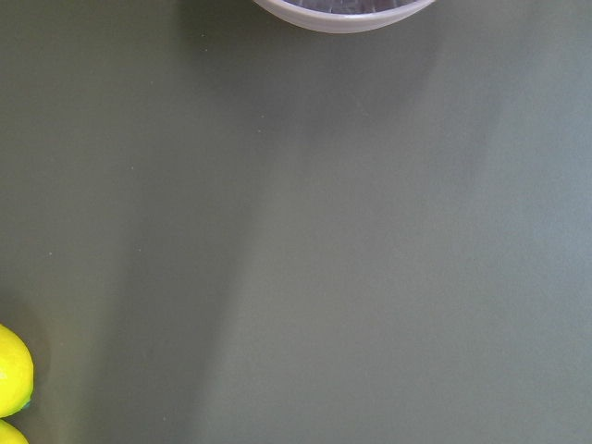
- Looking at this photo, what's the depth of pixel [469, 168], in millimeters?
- 333 mm
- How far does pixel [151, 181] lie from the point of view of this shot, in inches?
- 13.2 in
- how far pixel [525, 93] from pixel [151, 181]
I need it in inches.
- 11.8 in
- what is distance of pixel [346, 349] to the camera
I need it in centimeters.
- 34.0 cm
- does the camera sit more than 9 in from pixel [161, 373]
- yes
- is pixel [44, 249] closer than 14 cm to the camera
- no
